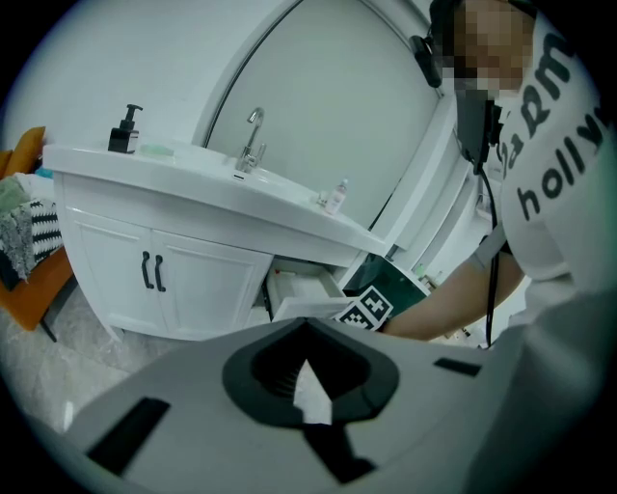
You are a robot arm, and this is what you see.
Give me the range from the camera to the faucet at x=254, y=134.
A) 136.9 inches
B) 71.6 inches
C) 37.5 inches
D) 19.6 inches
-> D) 19.6 inches
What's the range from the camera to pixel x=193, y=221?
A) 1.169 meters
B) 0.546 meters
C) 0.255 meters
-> C) 0.255 meters
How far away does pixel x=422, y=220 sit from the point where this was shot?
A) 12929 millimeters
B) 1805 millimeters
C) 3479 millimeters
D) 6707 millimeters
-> B) 1805 millimeters
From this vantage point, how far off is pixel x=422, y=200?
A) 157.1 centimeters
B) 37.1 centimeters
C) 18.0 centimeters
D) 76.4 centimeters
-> A) 157.1 centimeters
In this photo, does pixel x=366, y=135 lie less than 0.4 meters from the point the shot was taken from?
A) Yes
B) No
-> B) No
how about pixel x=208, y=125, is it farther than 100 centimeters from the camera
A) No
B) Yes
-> A) No
